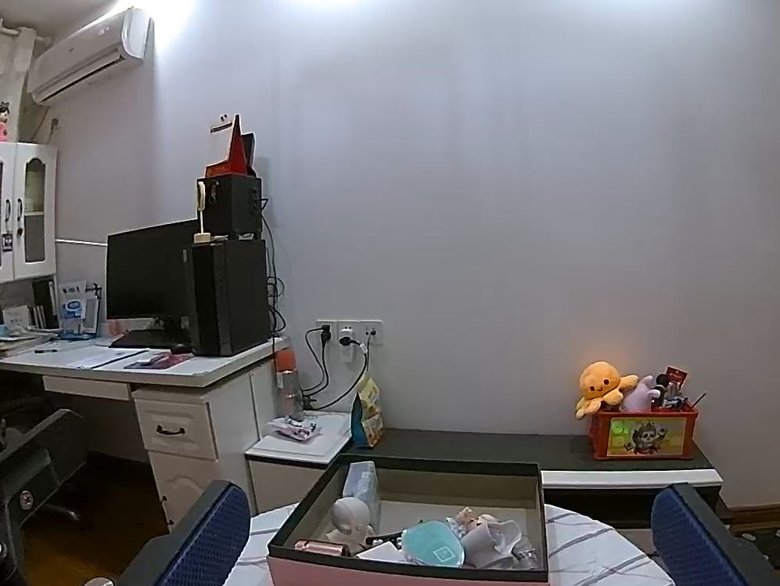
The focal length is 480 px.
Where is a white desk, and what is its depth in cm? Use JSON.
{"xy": [142, 379], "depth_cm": 120.6}
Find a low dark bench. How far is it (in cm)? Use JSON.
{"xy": [536, 445], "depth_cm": 152.3}
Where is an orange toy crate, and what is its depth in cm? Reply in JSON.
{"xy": [645, 429], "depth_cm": 134.2}
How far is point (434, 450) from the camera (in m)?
1.501
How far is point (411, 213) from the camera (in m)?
1.524
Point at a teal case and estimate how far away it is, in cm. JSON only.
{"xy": [432, 547], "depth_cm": 42.2}
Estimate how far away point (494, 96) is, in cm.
141.1
